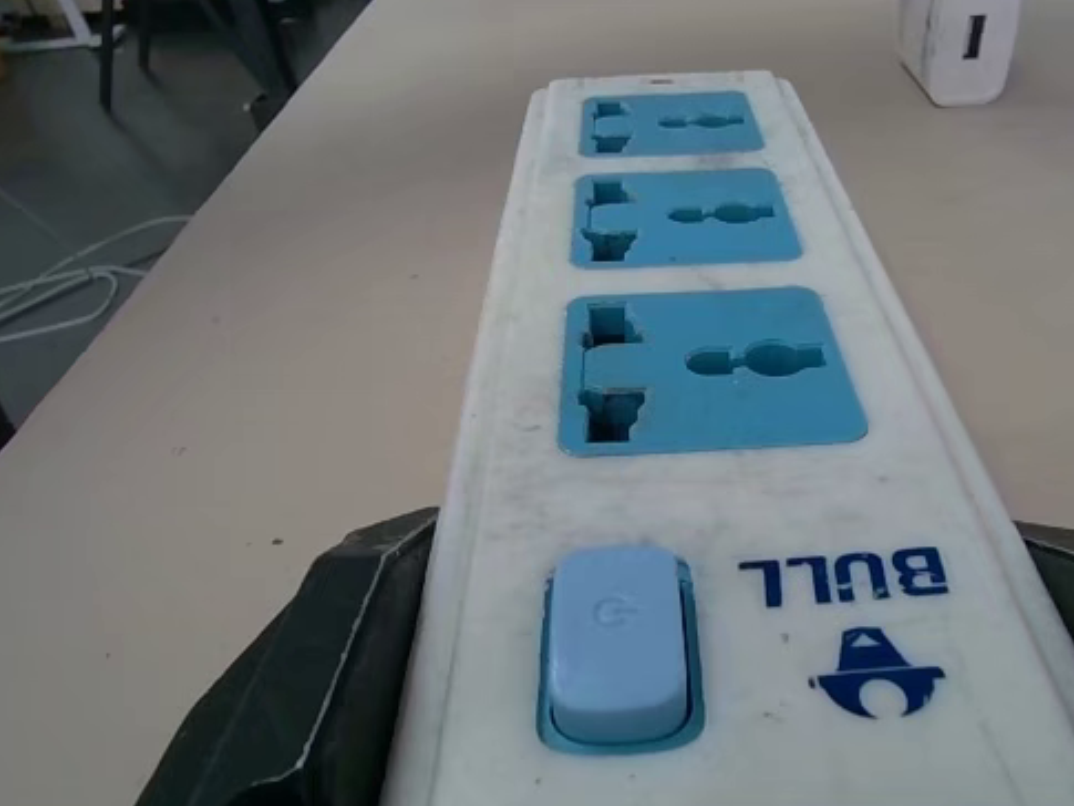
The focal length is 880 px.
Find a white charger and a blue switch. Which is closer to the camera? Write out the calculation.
White charger: at (957, 25), depth ≈ 25.1 cm
Blue switch: at (618, 667), depth ≈ 6.7 cm
Depths: 6.7 < 25.1
Closer to the camera: blue switch
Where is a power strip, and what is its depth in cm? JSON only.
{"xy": [747, 663], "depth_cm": 7.1}
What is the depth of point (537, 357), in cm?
10.5
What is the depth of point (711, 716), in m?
0.068
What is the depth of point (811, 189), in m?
0.139
